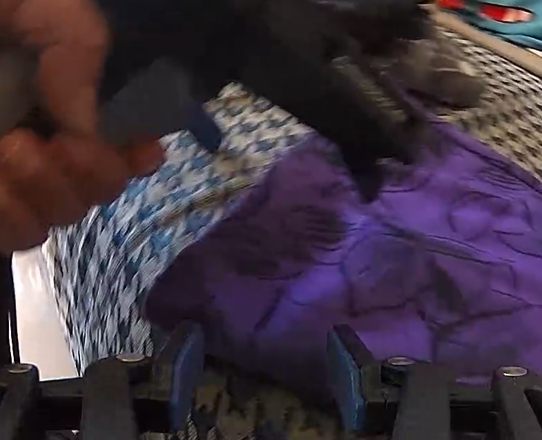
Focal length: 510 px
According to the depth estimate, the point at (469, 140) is 34.4 centimetres from the camera.
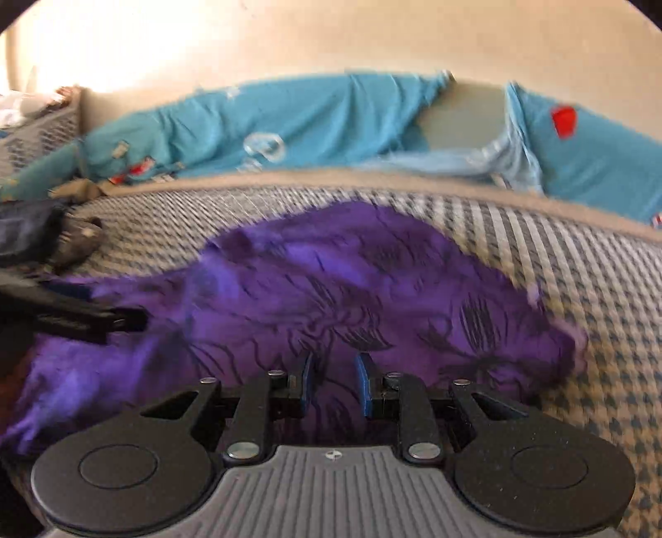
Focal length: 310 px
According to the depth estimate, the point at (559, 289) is 25.4 centimetres from the camera.
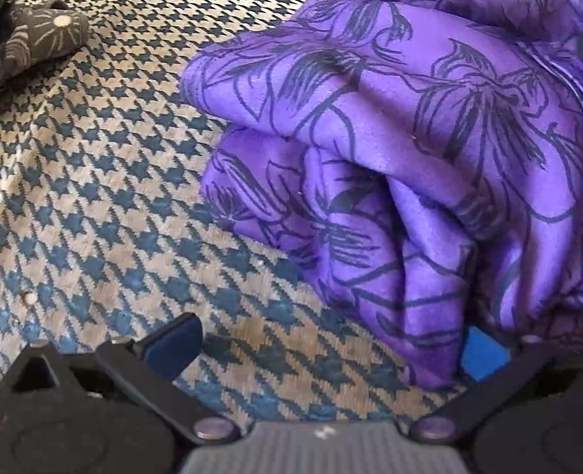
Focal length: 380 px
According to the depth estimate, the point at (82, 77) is 24.9 centimetres from the camera.
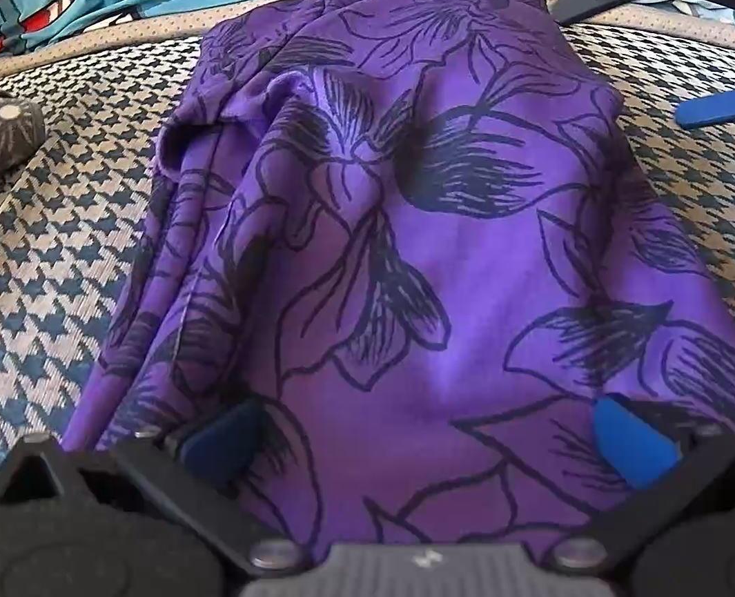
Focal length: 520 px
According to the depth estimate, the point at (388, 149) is 19.3 centimetres from the camera.
